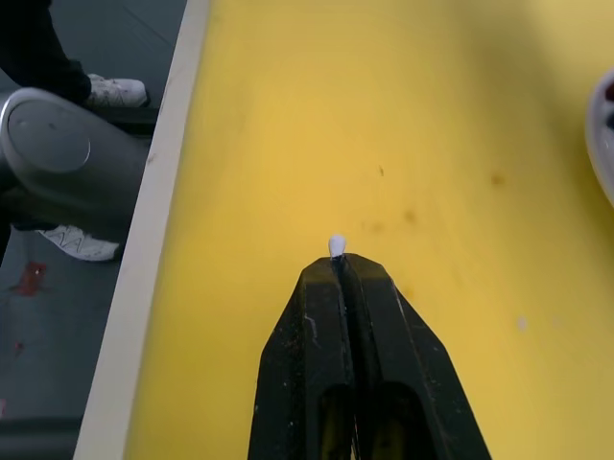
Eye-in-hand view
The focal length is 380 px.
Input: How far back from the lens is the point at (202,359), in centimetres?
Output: around 11.5 centimetres
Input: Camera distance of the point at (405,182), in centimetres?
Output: around 15.0 centimetres
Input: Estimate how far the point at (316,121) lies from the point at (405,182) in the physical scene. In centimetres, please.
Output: around 4.5 centimetres
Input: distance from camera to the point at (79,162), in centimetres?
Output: around 29.9 centimetres
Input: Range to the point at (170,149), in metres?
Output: around 0.143 metres
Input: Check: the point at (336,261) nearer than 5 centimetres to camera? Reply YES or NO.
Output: NO
